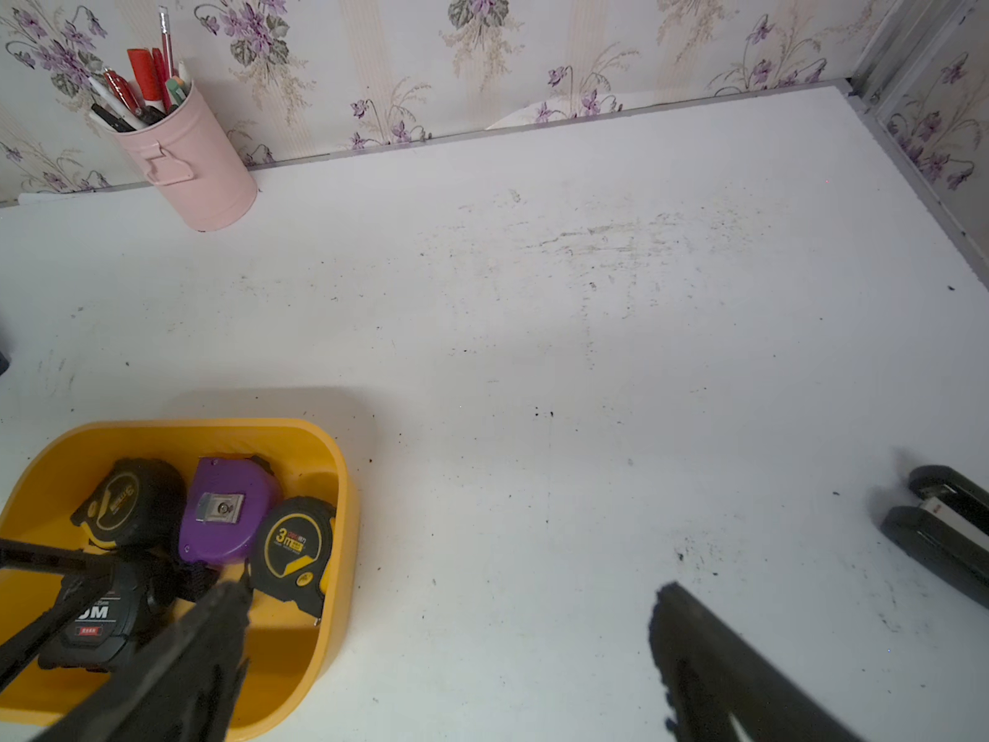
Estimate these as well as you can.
[request] Based on this wrist cam shot, is the black tape measure @ [294, 537] left of where the TCP is now?
[reply] yes
[request] Along the approach axis, how far is the black tape measure @ [294, 537] ahead of the jaws in inches? Use a full sentence.
[reply] Moving straight along its axis, the tool tip reaches the level of the black tape measure @ [294, 537] after 5.4in.
